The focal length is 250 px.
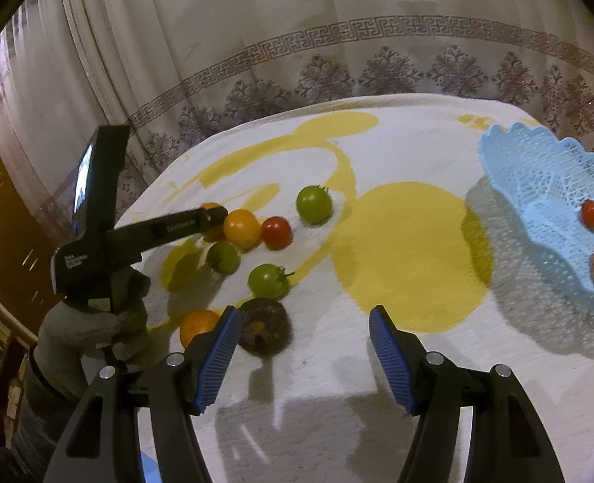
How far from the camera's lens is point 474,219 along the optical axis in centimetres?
17.1

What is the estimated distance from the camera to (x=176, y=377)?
6.5 cm

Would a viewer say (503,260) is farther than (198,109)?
No

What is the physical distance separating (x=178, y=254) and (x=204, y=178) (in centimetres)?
16.1

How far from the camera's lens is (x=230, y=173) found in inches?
14.42

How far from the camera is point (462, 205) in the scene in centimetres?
18.7

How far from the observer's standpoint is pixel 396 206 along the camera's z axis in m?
0.216

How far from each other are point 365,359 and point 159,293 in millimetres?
218

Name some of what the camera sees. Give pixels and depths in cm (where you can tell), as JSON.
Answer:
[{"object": "orange fruit", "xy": [196, 326], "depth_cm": 15.9}, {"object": "blue basket", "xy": [548, 193]}, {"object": "dark brown fruit", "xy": [265, 326], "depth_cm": 15.3}, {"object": "red tomato", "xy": [591, 213]}]

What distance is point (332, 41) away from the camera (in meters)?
0.396

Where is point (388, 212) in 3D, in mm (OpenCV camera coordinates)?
(84, -27, 214)

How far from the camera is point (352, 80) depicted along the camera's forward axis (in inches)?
18.13

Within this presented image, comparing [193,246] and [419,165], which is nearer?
[419,165]

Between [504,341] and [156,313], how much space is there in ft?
0.977

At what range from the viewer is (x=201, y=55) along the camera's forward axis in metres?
0.451

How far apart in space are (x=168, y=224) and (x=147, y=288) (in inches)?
2.52

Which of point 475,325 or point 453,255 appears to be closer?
point 475,325

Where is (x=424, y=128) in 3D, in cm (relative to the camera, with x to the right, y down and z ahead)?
(18.0, -16.2, 29.3)
